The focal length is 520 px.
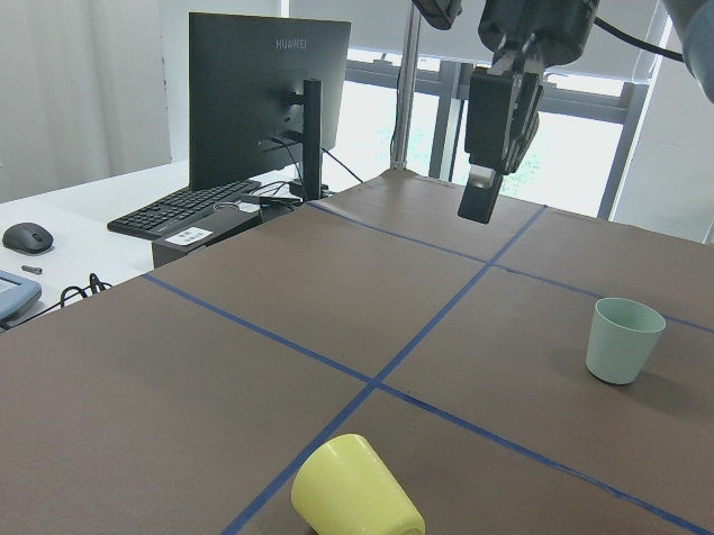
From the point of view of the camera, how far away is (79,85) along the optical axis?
2.226 m

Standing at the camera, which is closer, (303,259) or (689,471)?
(689,471)

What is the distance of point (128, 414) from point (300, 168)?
89.8cm

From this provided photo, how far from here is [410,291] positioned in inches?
30.98

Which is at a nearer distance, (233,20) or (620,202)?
(233,20)

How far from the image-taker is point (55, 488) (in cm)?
43.4

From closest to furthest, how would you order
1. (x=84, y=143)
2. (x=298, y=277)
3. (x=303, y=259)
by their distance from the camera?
(x=298, y=277)
(x=303, y=259)
(x=84, y=143)

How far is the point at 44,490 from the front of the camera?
0.431 m

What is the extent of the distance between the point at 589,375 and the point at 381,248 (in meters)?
0.407

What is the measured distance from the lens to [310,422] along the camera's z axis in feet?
1.730

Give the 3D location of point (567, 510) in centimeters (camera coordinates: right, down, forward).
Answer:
(18.4, 21.4, 45.5)

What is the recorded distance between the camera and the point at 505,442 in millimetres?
525

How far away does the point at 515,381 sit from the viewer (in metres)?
0.614

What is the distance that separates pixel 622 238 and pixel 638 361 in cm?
53.0

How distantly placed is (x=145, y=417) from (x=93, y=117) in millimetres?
2148

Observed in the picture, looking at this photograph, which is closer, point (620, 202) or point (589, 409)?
point (589, 409)

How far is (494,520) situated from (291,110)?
0.933 m

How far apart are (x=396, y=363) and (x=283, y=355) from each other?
135mm

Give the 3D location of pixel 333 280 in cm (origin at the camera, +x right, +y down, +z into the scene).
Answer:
(-3.6, 2.0, 80.0)

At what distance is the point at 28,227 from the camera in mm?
1020

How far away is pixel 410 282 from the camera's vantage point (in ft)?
2.666

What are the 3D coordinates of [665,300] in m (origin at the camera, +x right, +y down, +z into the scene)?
(0.489, 0.053, 0.826)

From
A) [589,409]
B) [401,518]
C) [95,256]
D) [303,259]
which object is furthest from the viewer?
[95,256]
